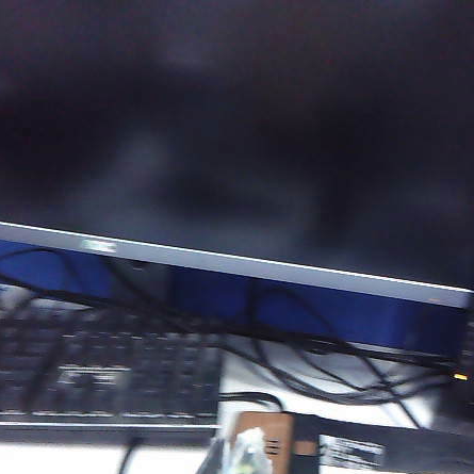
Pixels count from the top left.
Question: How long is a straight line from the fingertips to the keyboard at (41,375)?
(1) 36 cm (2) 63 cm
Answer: 1

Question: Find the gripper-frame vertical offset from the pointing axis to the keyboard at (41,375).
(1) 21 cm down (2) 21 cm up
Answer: 1

